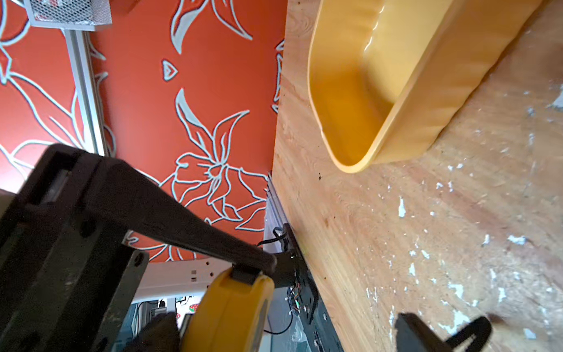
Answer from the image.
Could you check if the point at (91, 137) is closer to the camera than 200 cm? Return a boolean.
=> True
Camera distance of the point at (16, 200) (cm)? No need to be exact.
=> 11 cm
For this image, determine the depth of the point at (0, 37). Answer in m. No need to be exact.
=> 0.54 m
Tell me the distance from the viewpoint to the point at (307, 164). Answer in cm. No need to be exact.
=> 50 cm
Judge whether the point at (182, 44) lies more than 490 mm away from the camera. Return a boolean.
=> True
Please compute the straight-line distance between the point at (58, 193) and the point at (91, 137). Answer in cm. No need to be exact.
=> 63 cm
